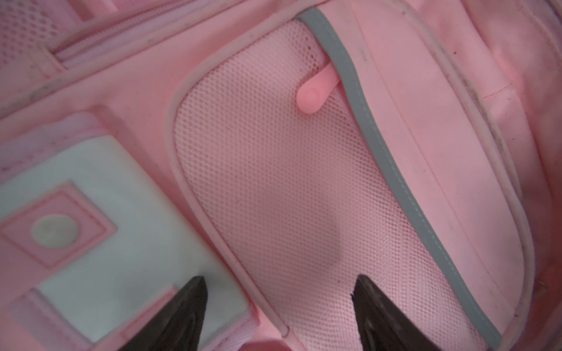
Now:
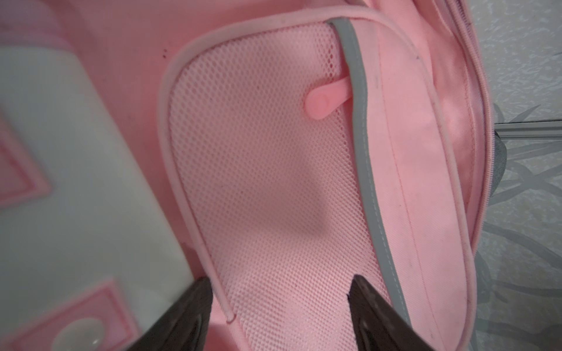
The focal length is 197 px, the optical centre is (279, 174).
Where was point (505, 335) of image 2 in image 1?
out of view
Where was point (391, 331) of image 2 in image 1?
on the gripper
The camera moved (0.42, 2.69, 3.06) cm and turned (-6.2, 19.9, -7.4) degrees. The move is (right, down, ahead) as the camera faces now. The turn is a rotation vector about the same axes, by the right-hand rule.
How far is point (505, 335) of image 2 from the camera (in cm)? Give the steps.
Match in image 1: out of view, so can't triangulate
Depth by eye ~ 45.8 cm
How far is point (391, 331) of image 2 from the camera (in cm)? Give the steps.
Match in image 1: it moves with the camera, so can't triangulate
Depth by eye ~ 6.2 cm
